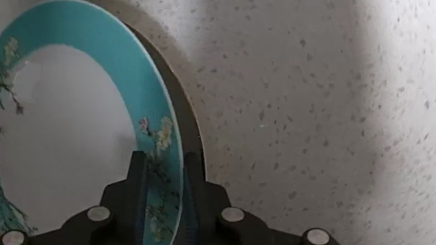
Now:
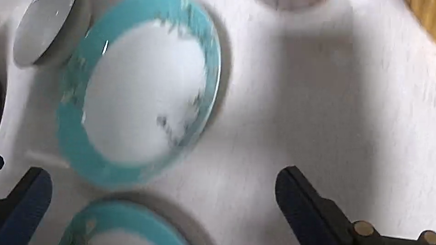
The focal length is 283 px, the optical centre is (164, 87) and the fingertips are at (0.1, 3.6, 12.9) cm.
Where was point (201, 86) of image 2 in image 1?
out of view
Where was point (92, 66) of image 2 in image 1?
out of view
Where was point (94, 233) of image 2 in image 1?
[15, 61]
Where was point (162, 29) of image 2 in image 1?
out of view
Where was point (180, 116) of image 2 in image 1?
out of view
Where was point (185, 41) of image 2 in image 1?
out of view
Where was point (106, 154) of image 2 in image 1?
out of view
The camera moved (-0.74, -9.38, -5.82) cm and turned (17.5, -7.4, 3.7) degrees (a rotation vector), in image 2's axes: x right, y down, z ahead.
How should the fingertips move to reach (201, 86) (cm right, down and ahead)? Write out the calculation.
In image 1: out of view, so can't triangulate
Estimated depth ≈ 26.5 cm
Right of the camera = (x − centre x) × depth ÷ focal length = (201 − 164) × 26.5 ÷ 283 = 3.5 cm
Down from the camera = (y − centre y) × depth ÷ focal length = (86 − 87) × 26.5 ÷ 283 = -0.1 cm
Offset = (right, down, depth) − fingertips = (3.5, -0.1, 26.5) − (0.1, 3.6, 12.9) = (3.4, -3.7, 13.6) cm
Between the fingers? no
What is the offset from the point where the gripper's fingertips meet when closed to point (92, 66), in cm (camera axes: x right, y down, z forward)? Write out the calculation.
In image 1: out of view, so can't triangulate
Estimated depth ≈ 35.6 cm
Right of the camera = (x − centre x) × depth ÷ focal length = (92 − 164) × 35.6 ÷ 283 = -9.1 cm
Down from the camera = (y − centre y) × depth ÷ focal length = (66 − 87) × 35.6 ÷ 283 = -2.6 cm
Offset = (right, down, depth) − fingertips = (-9.1, -2.6, 35.6) − (0.1, 3.6, 12.9) = (-9.2, -6.2, 22.7) cm
Between the fingers? no
